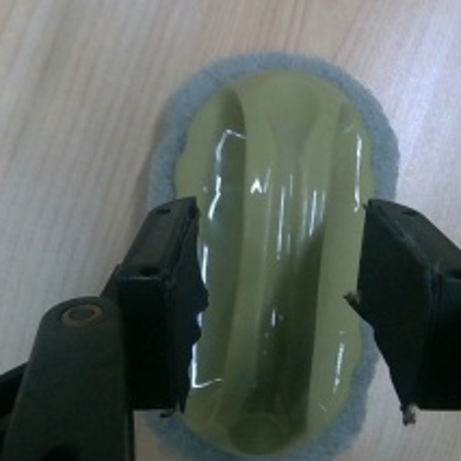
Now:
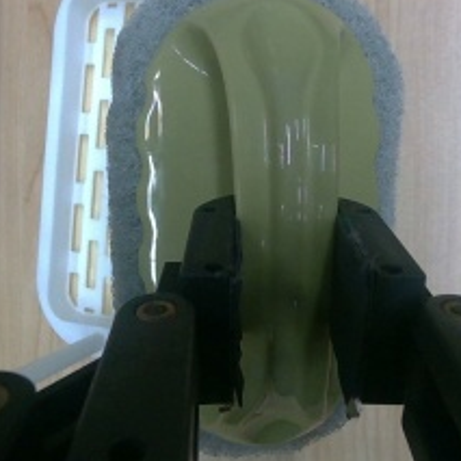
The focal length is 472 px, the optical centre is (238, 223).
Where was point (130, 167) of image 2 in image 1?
moved
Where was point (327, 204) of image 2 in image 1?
moved
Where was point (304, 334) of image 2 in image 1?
moved
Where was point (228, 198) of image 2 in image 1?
moved
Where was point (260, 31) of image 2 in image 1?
moved
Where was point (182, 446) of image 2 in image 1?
on the gripper
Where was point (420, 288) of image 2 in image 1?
on the gripper
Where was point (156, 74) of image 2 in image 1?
moved
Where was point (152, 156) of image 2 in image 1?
moved
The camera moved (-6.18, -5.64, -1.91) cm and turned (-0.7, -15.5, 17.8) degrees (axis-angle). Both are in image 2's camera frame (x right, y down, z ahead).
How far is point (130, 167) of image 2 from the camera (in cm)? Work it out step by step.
Same point in image 1: it moved, so can't triangulate
Depth by eye ≈ 10.4 cm
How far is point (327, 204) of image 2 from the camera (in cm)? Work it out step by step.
Same point in image 1: it moved, so can't triangulate
Depth by eye ≈ 9.2 cm
